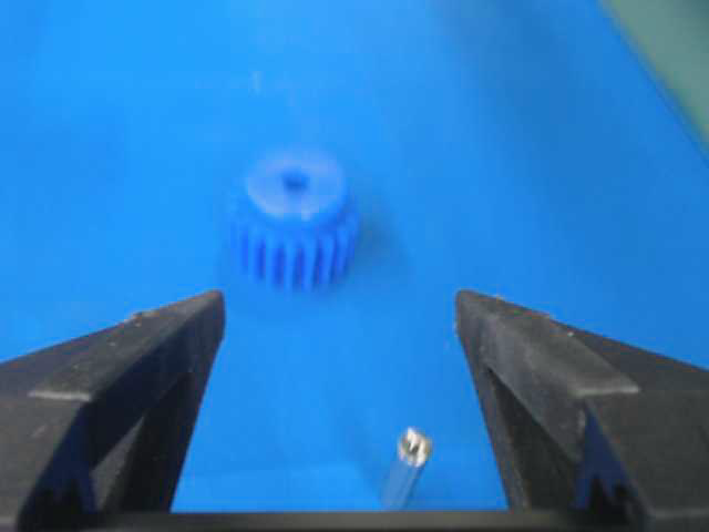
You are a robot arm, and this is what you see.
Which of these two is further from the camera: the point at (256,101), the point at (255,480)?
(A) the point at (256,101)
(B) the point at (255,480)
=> (A)
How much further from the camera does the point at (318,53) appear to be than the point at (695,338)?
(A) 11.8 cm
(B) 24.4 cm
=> (A)
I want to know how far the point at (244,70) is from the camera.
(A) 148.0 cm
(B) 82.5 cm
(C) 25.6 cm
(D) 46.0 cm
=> (D)
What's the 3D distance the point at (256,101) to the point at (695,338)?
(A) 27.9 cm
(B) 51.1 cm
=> (A)
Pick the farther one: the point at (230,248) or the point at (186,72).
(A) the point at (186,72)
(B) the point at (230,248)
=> (A)
